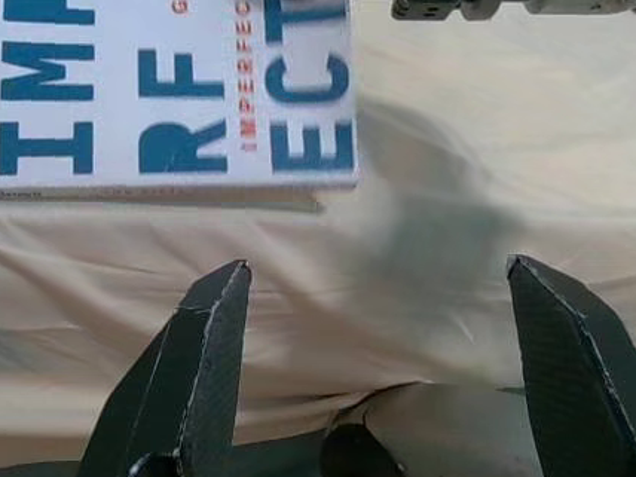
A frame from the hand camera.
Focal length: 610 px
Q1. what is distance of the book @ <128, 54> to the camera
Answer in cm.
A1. About 27.0 centimetres.

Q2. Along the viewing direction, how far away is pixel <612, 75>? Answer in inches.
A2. About 21.7 inches.

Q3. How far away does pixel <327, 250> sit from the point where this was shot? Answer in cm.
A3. About 31.1 centimetres.

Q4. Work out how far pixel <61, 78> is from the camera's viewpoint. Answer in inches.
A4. About 10.3 inches.

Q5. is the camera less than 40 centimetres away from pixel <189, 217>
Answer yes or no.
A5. Yes.

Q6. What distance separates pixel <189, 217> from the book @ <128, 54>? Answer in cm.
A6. About 8.0 centimetres.

